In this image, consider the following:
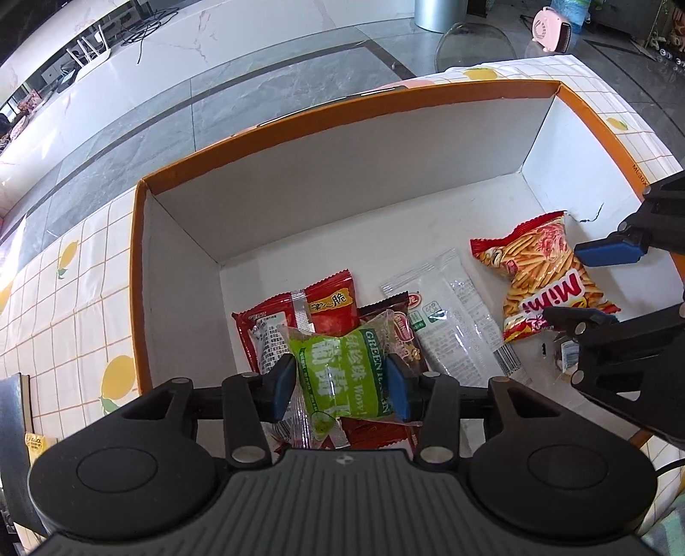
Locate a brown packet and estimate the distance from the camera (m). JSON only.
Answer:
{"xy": [399, 337], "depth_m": 0.197}

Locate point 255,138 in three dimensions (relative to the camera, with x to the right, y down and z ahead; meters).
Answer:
(-0.047, -0.078, 0.152)

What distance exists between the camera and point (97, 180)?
0.90 metres

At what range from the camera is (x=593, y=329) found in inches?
4.21

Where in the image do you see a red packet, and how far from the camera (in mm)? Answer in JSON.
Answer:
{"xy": [325, 307], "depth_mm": 211}

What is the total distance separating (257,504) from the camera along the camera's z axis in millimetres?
45

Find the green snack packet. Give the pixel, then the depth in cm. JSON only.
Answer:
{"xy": [338, 376], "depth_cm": 13.6}

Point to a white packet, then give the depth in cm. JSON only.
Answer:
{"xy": [454, 312], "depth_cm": 21.0}

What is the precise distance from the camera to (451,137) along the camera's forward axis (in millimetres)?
195

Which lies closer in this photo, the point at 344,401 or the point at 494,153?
the point at 344,401

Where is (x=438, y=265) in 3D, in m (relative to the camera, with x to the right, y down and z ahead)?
(0.068, -0.014, 0.227)

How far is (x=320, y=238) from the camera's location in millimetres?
247

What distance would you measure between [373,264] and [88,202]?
118.0 centimetres

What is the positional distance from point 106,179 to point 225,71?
64.7 cm

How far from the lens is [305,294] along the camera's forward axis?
223mm

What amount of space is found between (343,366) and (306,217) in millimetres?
132

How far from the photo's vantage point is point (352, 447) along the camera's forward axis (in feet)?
0.59

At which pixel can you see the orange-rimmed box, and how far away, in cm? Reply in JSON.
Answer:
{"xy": [180, 171], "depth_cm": 15.1}

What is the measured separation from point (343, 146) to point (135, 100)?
4.734 feet

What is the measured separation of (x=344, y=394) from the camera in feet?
0.44

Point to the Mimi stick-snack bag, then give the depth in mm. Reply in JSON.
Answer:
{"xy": [547, 278], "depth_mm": 172}

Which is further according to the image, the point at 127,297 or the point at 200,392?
the point at 127,297

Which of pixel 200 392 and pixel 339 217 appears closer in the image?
pixel 200 392
